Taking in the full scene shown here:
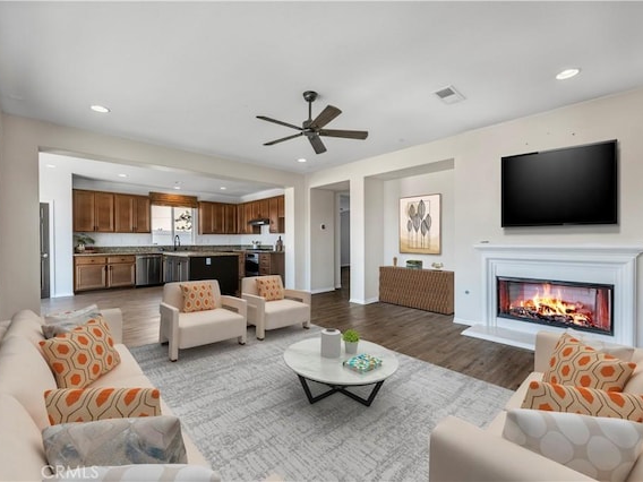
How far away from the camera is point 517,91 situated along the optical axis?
315cm

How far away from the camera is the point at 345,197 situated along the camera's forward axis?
33.3ft

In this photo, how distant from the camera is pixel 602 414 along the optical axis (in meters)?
1.19

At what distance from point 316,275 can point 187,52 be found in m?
5.17

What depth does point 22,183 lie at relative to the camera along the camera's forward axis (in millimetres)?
3548

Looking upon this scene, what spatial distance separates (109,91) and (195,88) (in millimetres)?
853

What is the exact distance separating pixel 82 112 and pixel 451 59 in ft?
12.7

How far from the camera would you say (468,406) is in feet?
7.75

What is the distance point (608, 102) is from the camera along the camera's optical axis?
11.0 ft

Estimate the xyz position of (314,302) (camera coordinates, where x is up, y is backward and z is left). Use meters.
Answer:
(-1.18, -5.95, 0.15)

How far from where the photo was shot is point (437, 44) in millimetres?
2371

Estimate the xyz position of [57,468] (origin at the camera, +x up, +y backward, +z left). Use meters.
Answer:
(-0.65, -0.86, 0.76)

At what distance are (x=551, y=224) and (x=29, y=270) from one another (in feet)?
20.4

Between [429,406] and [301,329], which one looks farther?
[301,329]

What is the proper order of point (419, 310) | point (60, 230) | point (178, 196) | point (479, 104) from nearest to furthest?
point (479, 104) → point (419, 310) → point (60, 230) → point (178, 196)

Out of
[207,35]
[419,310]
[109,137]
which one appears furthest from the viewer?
[419,310]

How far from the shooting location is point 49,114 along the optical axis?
11.5ft

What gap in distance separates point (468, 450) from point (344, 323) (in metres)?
3.61

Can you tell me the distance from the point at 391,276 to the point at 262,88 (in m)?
3.99

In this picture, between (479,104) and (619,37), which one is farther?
(479,104)

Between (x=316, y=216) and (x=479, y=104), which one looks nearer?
(x=479, y=104)

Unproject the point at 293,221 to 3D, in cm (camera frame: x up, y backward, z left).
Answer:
(42, -663, 60)

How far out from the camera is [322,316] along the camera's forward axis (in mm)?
4987
